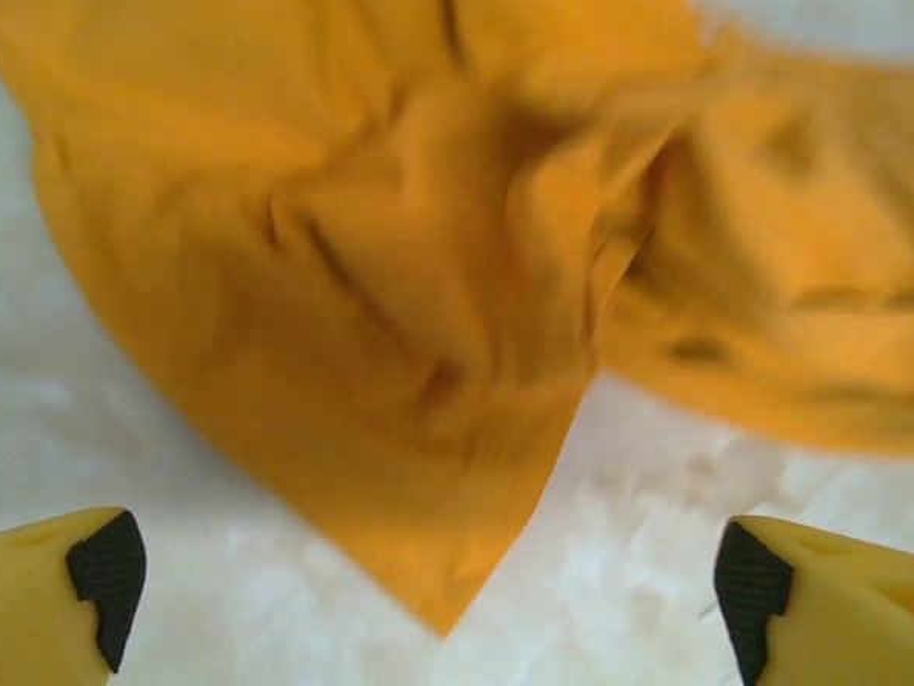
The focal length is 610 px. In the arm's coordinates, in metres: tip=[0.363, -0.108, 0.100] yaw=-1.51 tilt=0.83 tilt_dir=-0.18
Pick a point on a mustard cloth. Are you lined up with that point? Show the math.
Mustard cloth: at (370, 194)
Where the gripper would land, going straight down: (351, 539)
Offset right in the image ≈ -0.003 m
Offset up in the image ≈ 0.100 m
Image right, in the arm's axes = (cos(yaw), sin(yaw)) = (cos(-1.51), sin(-1.51)) = (0.061, -0.998)
Image up, in the arm's axes = (-sin(yaw), cos(yaw)) = (0.998, 0.061)
Move = offset right × image right + offset up × image up = -0.003 × (0.061, -0.998) + 0.100 × (0.998, 0.061) = (0.100, 0.009) m
New position = tip + move = (0.363, -0.108) + (0.100, 0.009) = (0.463, -0.099) m
Length of the move = √(0.100² + 0.009²) = 0.100 m
Lined up (within 0.02 m)? 0.100 ≥ 0.02, so no
